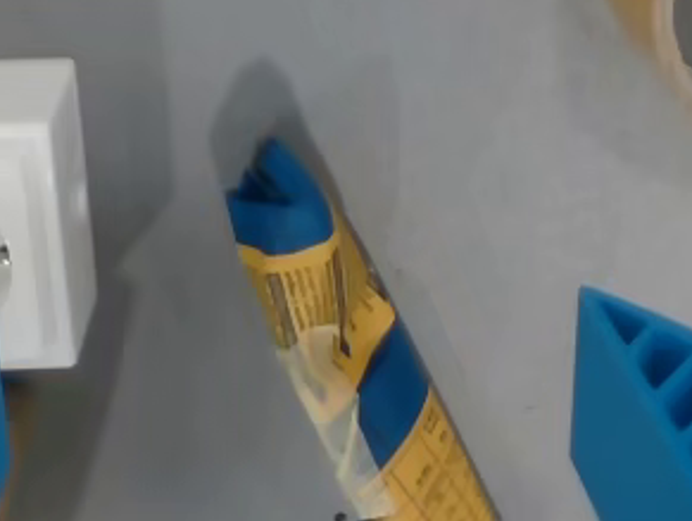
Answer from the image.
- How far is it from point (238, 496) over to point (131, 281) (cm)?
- roughly 7.4 cm
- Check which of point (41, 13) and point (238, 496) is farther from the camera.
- point (238, 496)
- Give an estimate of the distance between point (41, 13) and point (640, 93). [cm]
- roughly 14.8 cm
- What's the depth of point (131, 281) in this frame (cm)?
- roughly 37.4 cm
